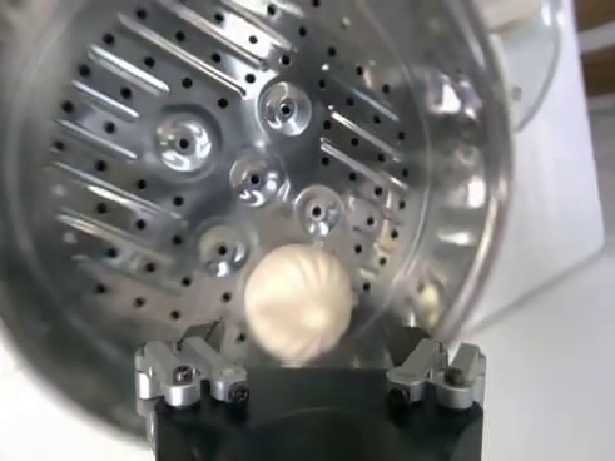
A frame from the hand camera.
The range from the camera to the surface at (545, 167) is 23.5 inches.
The range from the camera to the surface at (221, 246) is 10.8 inches.
The range from the camera to the surface at (451, 181) is 11.9 inches.
